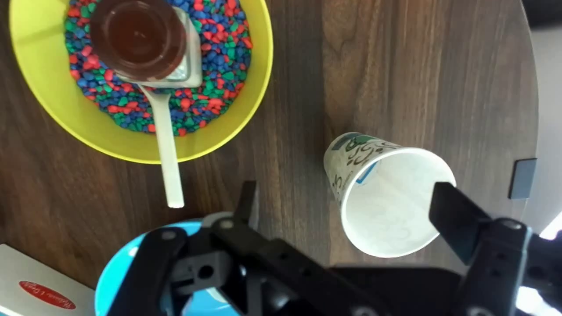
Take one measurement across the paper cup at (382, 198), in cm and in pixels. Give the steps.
Physical span ≈ 8.5 cm
Edges: (369, 254), (396, 144)
Apparent span = sqrt((396 - 369)^2 + (254 - 144)^2) = 113 px
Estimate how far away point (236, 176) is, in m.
0.335
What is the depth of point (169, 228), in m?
0.109
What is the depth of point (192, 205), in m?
0.339
